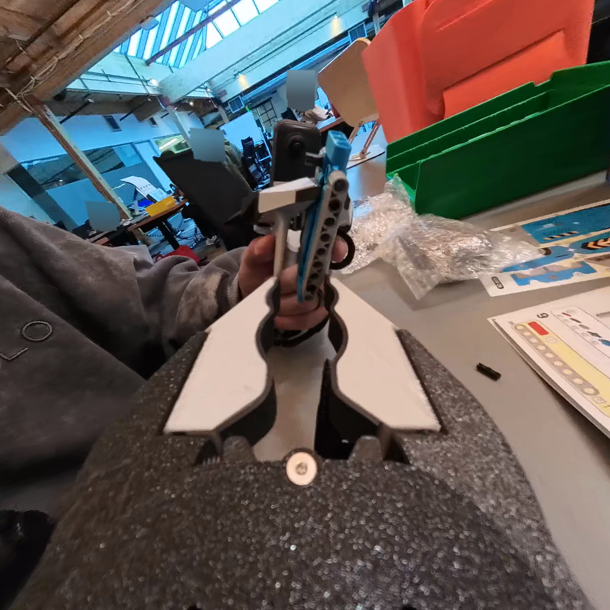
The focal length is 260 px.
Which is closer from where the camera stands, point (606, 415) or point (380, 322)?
point (380, 322)

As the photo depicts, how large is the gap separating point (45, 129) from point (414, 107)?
6.919 m

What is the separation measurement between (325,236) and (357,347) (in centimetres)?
5.9

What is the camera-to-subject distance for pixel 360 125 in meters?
1.028

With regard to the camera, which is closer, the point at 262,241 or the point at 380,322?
the point at 380,322

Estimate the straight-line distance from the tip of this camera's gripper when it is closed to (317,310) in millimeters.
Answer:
83

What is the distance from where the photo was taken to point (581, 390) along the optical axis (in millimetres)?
161

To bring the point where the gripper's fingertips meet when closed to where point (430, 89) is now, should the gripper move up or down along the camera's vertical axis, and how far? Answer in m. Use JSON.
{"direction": "up", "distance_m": 0.369}

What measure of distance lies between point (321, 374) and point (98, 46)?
5818 millimetres

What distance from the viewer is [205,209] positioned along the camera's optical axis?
1099 mm

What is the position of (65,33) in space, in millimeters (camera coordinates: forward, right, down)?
(3525, -3301, -3743)

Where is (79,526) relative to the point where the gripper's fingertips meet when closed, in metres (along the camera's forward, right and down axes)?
(-0.105, -0.041, 0.056)

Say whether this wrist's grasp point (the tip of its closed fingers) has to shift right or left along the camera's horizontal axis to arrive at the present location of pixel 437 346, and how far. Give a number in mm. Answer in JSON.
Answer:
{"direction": "right", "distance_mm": 123}

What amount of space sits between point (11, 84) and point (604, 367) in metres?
6.783

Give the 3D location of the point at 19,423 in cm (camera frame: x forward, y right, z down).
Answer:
(22.2, -24.8, 10.3)

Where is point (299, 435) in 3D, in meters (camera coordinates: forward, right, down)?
(0.220, -0.005, 0.112)

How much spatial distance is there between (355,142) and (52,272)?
1275 millimetres

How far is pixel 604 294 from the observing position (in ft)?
0.691

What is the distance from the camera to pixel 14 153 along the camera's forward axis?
4363 millimetres

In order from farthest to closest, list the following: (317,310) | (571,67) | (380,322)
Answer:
(571,67), (317,310), (380,322)

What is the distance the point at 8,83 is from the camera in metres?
3.820

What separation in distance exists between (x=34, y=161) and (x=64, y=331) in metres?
6.752

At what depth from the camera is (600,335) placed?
0.606 ft

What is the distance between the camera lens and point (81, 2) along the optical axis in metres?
3.305

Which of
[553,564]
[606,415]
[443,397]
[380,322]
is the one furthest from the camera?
[606,415]

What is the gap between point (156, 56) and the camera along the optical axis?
4.965m

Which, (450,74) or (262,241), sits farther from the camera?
(450,74)
